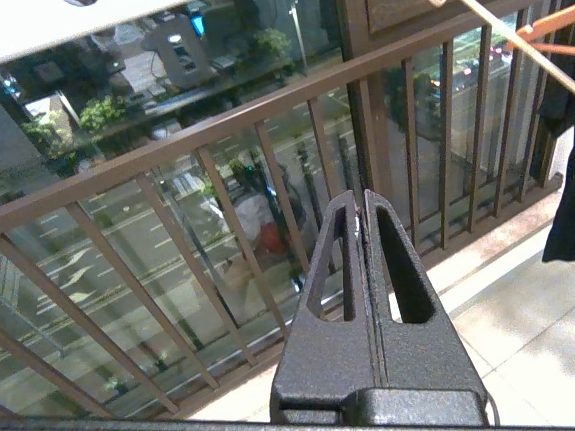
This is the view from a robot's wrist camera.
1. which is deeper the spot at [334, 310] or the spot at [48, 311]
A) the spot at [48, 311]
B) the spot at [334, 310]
B)
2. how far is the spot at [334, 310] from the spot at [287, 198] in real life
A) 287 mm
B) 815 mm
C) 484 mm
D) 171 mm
C)
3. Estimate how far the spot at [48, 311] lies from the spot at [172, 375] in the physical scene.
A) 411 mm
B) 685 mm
A)
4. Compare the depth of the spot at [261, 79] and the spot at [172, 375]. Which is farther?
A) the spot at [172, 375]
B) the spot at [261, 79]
A)
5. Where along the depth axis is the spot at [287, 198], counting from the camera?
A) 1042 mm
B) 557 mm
A)
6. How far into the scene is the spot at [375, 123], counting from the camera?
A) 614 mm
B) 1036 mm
B)
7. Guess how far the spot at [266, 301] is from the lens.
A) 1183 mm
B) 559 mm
A)
